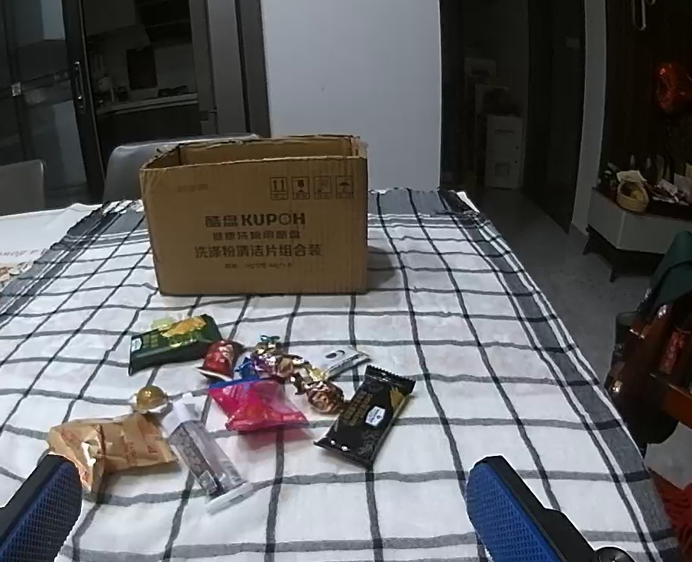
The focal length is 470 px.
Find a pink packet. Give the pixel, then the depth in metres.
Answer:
[257, 405], 0.318 metres

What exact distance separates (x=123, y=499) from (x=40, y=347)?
0.246m

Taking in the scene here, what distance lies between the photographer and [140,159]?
941 mm

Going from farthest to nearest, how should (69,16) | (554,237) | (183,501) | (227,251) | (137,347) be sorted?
(554,237), (69,16), (227,251), (137,347), (183,501)

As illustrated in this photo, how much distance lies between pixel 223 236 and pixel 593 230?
99.53 inches

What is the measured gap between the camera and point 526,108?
336.3 centimetres

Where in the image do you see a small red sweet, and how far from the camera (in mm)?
[221, 359], 382 mm

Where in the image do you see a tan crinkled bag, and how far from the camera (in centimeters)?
[114,445], 27.1 centimeters

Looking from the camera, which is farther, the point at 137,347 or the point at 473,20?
the point at 473,20

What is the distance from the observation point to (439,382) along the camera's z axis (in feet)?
1.268

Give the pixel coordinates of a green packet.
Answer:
[174, 339]

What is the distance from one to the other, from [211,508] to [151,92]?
13.635 ft

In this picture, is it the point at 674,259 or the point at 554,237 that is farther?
the point at 554,237

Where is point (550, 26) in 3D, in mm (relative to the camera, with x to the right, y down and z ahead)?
(1513, -1811, 2783)

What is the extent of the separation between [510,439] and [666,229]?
7.905 ft

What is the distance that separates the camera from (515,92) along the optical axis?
11.230ft

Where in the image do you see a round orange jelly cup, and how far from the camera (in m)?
[151,398], 0.335 m

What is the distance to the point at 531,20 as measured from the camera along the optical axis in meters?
3.051

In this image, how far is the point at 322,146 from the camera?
1.918ft

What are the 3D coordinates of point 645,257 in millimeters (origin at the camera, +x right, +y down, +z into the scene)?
(1691, -162, 2260)

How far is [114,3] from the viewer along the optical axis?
306.9cm

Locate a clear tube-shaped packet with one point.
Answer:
(204, 452)

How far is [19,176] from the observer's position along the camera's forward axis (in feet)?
3.014
